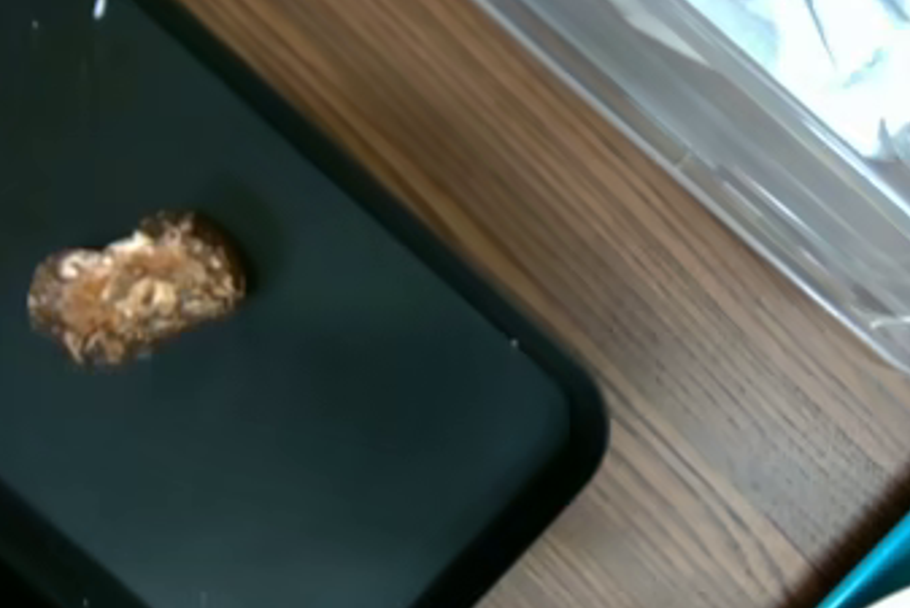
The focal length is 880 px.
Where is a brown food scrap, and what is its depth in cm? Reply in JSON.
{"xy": [133, 293], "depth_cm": 27.2}
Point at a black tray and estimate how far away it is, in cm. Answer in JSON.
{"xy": [274, 495], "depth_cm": 29.7}
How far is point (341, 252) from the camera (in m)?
0.294
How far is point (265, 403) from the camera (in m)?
0.295
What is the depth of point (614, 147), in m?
0.298
